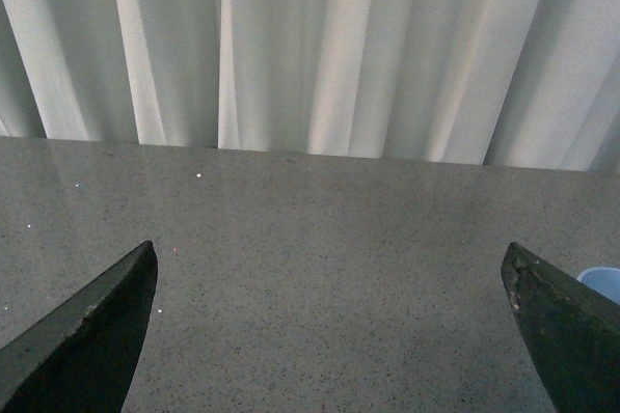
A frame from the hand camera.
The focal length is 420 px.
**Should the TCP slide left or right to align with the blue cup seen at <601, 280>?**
right

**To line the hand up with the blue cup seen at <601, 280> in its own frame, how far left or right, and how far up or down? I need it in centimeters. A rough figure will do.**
right by 25 / down by 18

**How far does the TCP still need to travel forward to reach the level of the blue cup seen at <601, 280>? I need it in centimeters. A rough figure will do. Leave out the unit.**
17

